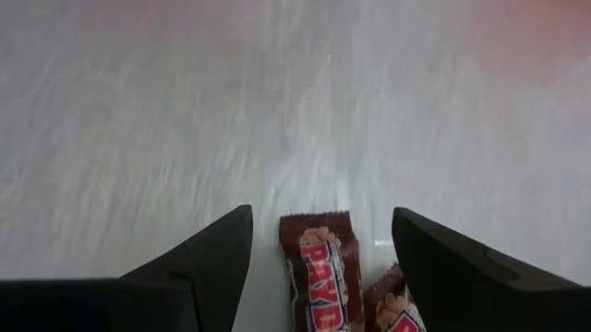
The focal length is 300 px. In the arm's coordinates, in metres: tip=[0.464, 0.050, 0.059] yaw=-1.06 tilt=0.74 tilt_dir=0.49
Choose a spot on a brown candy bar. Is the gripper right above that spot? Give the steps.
Brown candy bar: at (317, 236)
Spot straight below the gripper: (316, 235)
Gap right in the picture ≈ 0.000 m
Gap up in the picture ≈ -0.001 m
Picture right, in the arm's axes = (cos(yaw), sin(yaw)) = (cos(-1.06), sin(-1.06)) = (0.489, -0.872)
Picture up, in the arm's axes = (-sin(yaw), cos(yaw)) = (0.872, 0.489)
Move = gap right * picture right + gap up * picture up = 0.000 * (0.489, -0.872) + (-0.001) * (0.872, 0.489) = (-0.001, 0.000) m
Target = tip + move = (0.464, 0.050) + (-0.001, 0.000) = (0.463, 0.050) m
Length of the move = sqrt((-0.001)^2 + 0.000^2) = 0.001 m
Lined up (within 0.02 m)? 0.001 < 0.02, so yes
